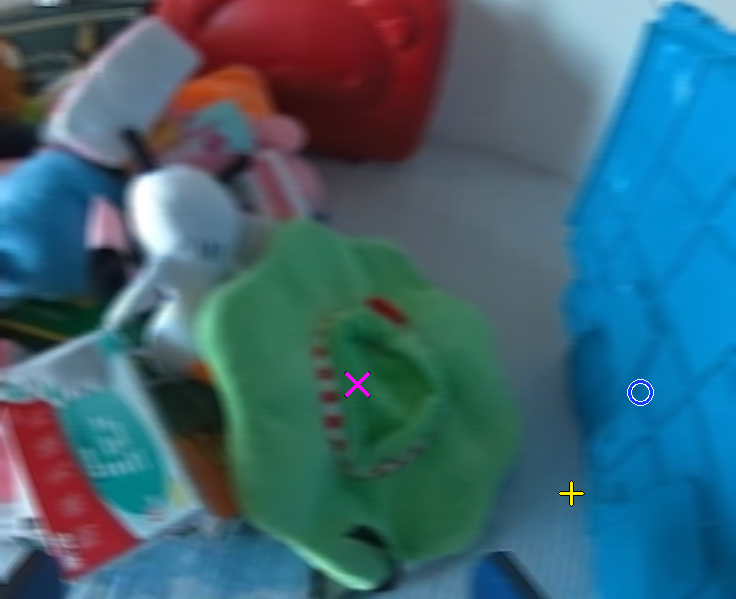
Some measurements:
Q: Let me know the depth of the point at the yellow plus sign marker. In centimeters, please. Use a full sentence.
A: In this image, the depth of the point at the yellow plus sign marker is roughly 31.9 cm.
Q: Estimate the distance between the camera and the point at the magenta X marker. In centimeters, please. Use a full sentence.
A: From the look of it, the point at the magenta X marker is 27.1 cm from the camera.
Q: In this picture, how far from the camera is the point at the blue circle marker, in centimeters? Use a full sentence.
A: Relative to the camera, the point at the blue circle marker sits at a depth of 22.6 cm.
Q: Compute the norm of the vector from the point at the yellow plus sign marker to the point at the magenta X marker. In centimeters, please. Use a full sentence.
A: The vector from the point at the yellow plus sign marker to the point at the magenta X marker has a length of 18.7 cm.
